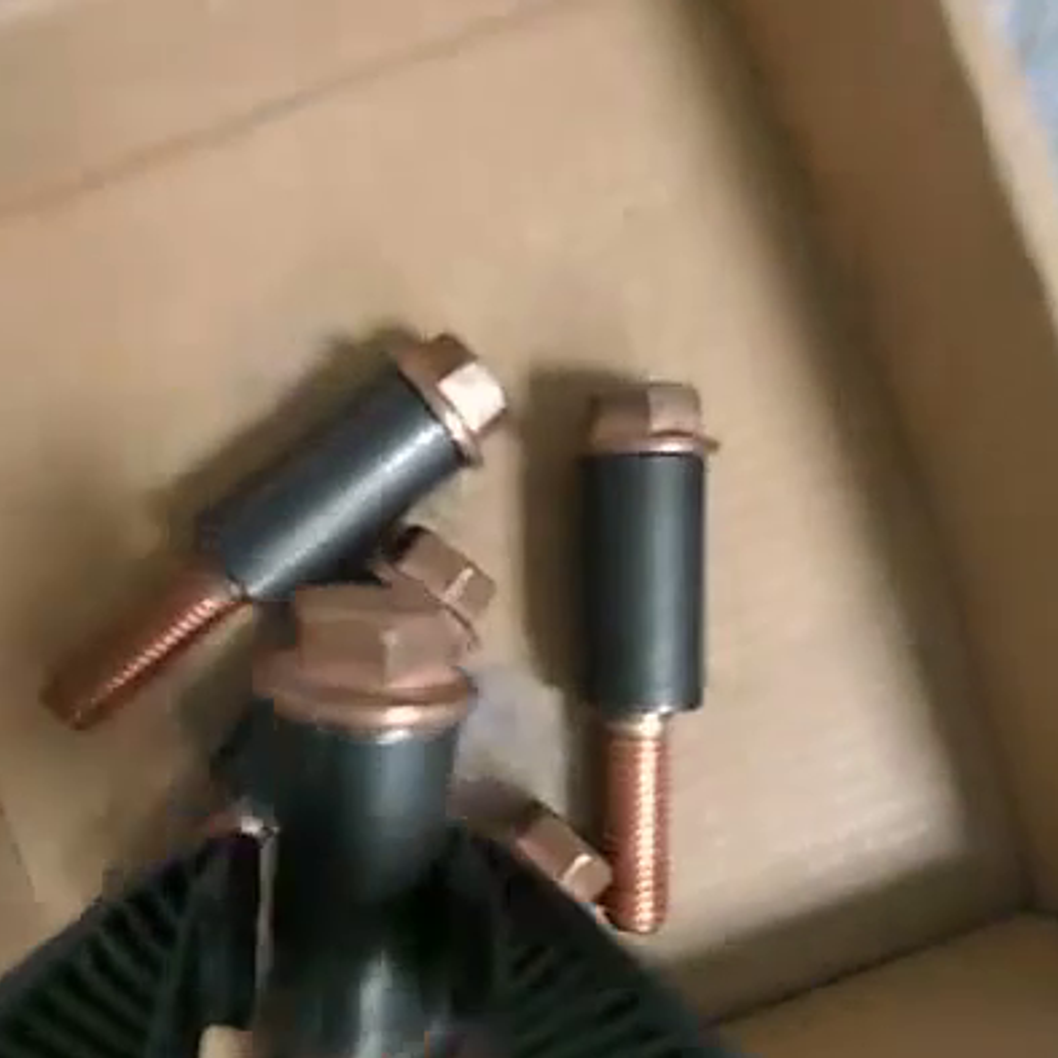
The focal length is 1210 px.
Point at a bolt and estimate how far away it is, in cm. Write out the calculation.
Position in the image: (645, 463)
Opposite edges: (586, 654), (701, 660)
Size in the image = √((701 − 586)² + (660 − 654)²) = 115 px
Physical size ≈ 1.6 cm
Distance from the camera = focal length × physical size / size in the image = 1210 × 1.6 / 115 = 16.8 cm
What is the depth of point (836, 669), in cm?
18.7
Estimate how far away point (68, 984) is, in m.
0.101
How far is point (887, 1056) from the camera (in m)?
0.161
